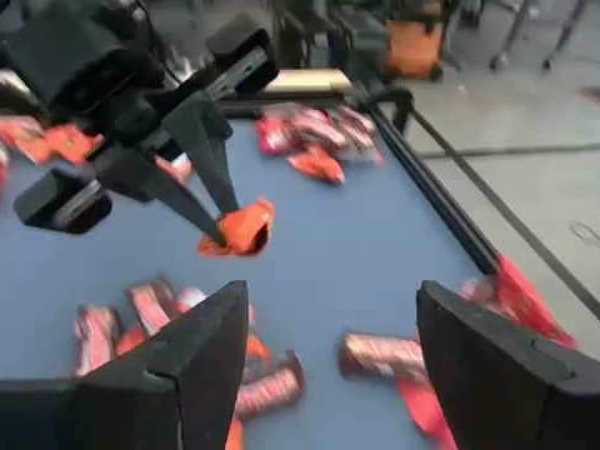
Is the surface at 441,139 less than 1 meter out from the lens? no
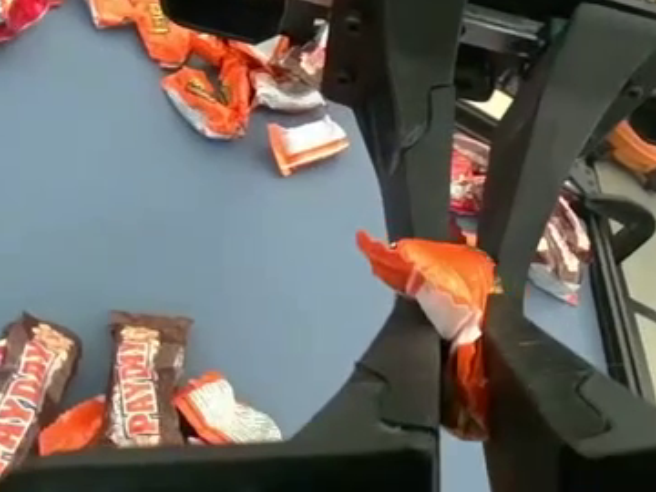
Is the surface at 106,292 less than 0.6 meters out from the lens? yes
